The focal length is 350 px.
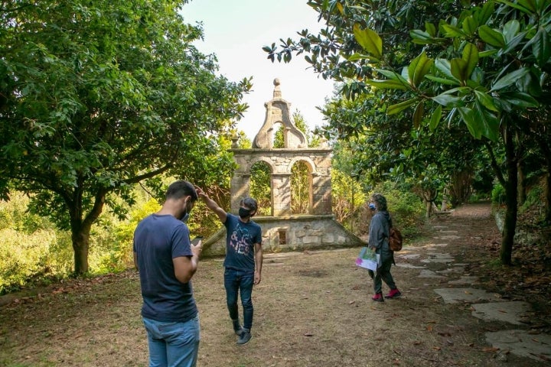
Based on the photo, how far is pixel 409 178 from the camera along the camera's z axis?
7820 mm

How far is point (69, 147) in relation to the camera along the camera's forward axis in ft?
18.5

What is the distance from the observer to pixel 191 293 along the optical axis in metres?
2.32

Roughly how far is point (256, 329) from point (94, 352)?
184 cm

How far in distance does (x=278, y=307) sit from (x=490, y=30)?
4574mm

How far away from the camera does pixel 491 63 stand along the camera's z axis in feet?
9.67

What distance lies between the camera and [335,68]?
4508 mm

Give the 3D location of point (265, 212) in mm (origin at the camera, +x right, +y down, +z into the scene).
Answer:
(-435, 1208, 14641)

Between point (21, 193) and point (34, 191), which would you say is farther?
point (21, 193)

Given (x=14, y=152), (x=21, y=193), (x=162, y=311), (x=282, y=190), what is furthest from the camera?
(x=21, y=193)

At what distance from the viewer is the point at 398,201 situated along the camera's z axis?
45.3ft

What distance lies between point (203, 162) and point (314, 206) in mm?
4206

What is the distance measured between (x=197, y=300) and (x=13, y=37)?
4.93 metres

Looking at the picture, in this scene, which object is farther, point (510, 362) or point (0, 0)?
point (0, 0)

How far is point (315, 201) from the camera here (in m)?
11.2

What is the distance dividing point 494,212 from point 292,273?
1042 cm

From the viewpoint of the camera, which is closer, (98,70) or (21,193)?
(98,70)

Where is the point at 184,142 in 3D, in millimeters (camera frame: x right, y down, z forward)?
(-2045, -916, 7777)

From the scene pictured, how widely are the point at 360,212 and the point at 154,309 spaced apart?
48.4ft

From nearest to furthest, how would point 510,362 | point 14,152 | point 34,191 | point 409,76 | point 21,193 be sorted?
1. point 409,76
2. point 510,362
3. point 14,152
4. point 34,191
5. point 21,193

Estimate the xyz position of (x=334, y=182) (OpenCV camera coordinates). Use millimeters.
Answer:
(2833, -56, 16828)

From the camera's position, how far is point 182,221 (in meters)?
2.41

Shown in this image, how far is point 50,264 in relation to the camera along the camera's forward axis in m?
14.7
